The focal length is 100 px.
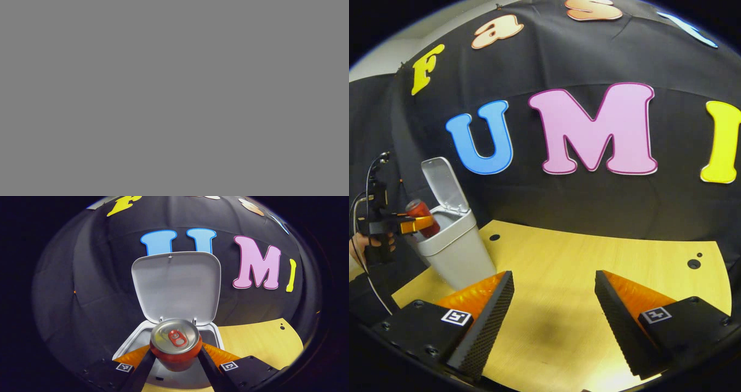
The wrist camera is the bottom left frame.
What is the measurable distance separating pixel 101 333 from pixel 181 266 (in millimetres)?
653

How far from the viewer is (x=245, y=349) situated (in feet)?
1.112

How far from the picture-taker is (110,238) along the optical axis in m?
0.356

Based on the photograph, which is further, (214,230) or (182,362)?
(214,230)

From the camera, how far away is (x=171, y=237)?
35.2 cm

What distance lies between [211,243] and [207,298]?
1.014ft

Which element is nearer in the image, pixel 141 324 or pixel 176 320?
pixel 176 320

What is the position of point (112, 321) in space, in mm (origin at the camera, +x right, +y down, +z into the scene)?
(-407, 200, 509)

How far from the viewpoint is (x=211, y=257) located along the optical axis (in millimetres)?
162

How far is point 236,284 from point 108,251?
0.694 m

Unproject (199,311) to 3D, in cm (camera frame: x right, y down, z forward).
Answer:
(6.1, 4.6, 22.5)

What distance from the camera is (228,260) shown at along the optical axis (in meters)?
0.364

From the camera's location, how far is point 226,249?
1.134 feet

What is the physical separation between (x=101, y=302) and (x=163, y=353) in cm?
56.5

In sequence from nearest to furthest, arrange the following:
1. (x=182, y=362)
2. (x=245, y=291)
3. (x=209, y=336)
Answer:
(x=182, y=362) → (x=209, y=336) → (x=245, y=291)

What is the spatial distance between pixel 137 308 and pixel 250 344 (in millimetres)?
732

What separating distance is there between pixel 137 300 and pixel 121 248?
0.340m

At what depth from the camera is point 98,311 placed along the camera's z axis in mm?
441

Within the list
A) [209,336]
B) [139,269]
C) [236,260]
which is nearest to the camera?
[139,269]

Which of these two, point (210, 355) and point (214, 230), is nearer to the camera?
point (210, 355)

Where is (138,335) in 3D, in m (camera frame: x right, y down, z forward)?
(-0.096, 0.124, 0.222)

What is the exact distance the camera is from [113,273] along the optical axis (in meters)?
0.456

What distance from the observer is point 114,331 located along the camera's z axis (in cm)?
51.5
